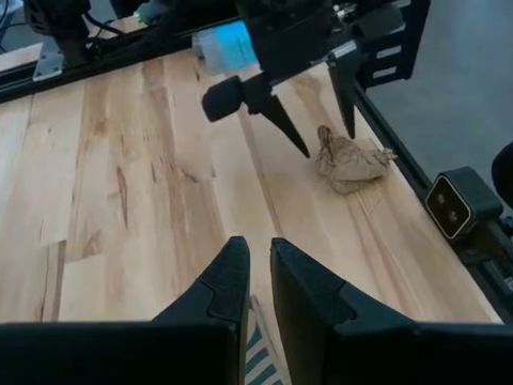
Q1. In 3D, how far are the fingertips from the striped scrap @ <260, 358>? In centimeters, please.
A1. 17 cm.

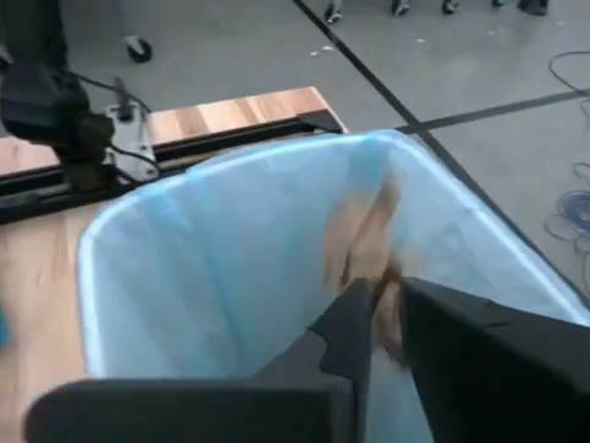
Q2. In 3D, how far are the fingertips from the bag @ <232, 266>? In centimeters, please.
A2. 15 cm.

